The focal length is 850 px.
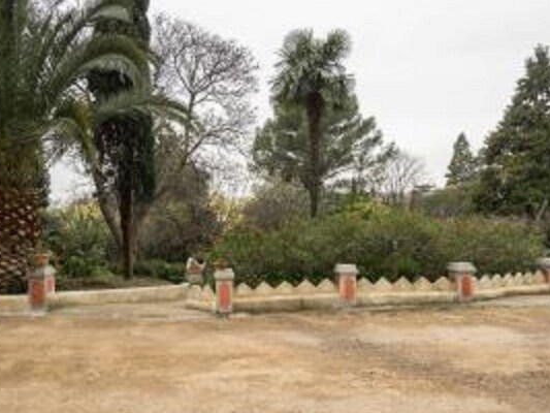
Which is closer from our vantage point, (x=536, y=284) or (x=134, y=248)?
(x=536, y=284)

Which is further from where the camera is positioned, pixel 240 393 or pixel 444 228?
pixel 444 228

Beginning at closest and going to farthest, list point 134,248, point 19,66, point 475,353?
point 475,353 → point 19,66 → point 134,248

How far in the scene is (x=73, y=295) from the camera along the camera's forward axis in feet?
51.6

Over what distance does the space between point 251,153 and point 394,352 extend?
68.8 ft

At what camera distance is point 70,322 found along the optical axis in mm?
13728

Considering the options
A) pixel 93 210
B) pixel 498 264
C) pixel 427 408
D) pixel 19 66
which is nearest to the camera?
pixel 427 408

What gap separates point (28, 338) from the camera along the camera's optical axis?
1220cm

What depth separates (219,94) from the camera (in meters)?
27.9

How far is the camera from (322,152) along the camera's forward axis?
46440mm

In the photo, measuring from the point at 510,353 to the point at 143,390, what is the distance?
5060 mm

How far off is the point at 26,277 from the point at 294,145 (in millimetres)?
32480

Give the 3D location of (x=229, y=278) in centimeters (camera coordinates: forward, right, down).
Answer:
(1464, -79, 124)

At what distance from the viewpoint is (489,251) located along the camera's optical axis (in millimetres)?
18227

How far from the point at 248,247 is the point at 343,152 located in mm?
32064

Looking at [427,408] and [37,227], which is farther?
[37,227]

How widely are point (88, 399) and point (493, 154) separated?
108 ft

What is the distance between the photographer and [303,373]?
9872mm

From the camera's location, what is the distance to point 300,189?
3642cm

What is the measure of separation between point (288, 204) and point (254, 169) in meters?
7.47

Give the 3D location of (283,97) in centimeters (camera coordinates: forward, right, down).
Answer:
(2907, 28, -374)

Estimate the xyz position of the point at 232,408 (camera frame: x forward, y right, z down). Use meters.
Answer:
(8.22, -0.41, 1.96)

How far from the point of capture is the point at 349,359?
10824mm
